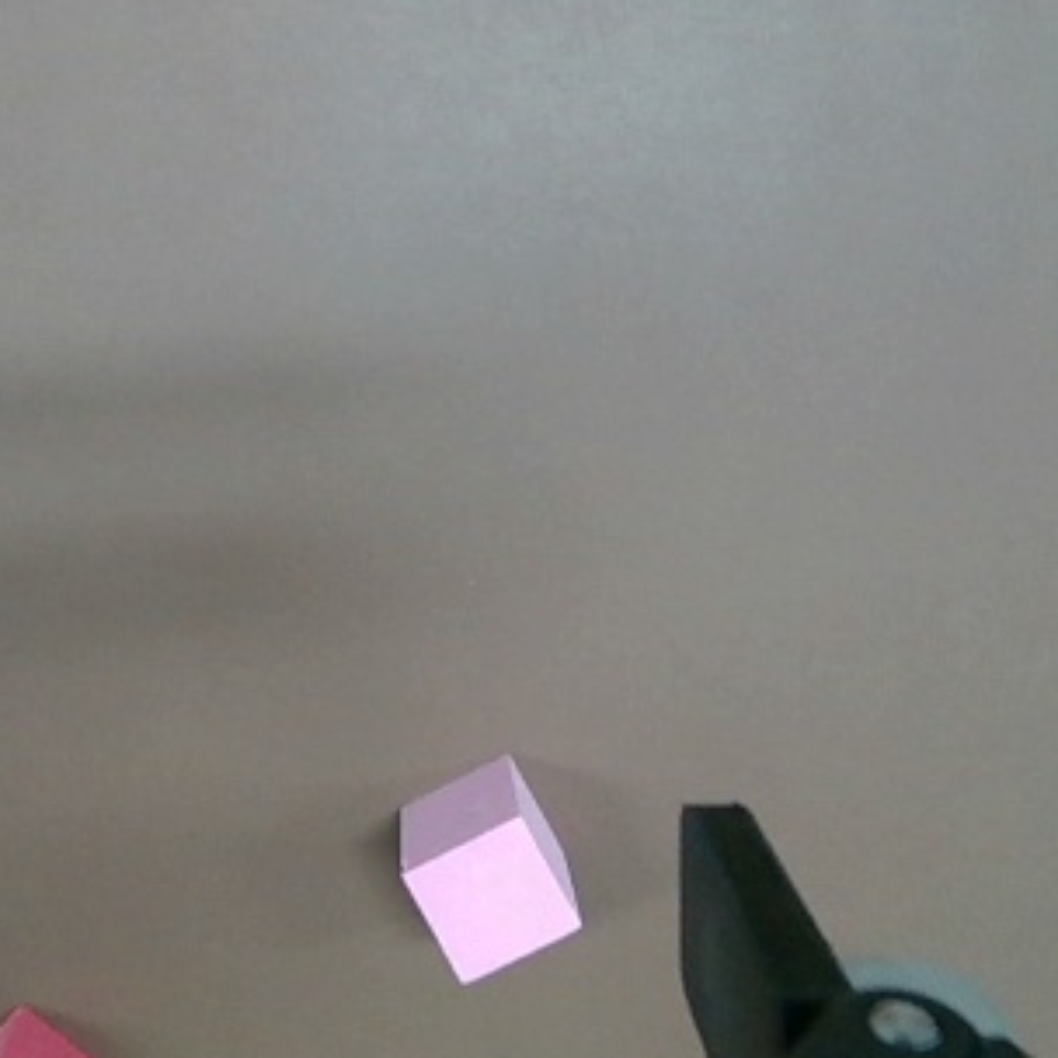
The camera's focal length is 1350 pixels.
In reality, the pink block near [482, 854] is 6.6 cm wide.
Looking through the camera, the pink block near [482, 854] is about 58.6 cm away.
